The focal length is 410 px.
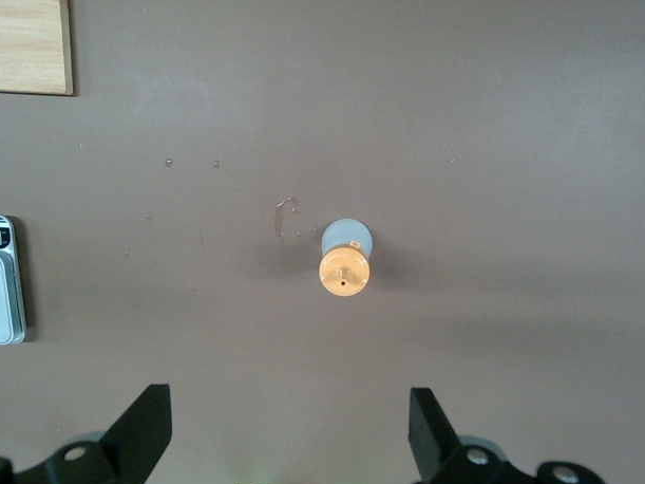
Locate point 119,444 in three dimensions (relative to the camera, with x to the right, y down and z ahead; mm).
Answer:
(-56, 56, 112)

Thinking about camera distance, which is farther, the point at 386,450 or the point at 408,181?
the point at 386,450

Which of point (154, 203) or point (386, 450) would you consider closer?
point (154, 203)

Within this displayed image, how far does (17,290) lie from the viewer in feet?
2.01

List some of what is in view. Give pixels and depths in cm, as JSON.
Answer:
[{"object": "upright sauce", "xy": [346, 259], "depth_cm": 42.4}]

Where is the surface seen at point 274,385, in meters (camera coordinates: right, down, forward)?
(-0.075, 0.225, 0.637)

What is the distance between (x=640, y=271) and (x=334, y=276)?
17.75 inches

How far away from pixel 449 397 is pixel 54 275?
25.12 inches

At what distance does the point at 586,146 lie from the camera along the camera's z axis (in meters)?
0.54

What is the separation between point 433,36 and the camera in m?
0.52

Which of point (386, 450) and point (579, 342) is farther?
point (386, 450)

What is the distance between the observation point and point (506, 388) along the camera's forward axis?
0.61 m

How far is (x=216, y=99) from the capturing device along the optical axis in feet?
1.83

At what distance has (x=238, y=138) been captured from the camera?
0.57 metres

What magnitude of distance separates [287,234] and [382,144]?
0.595 feet

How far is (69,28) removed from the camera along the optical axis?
551mm

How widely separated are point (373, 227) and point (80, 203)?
43.2 centimetres

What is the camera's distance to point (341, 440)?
2.127ft
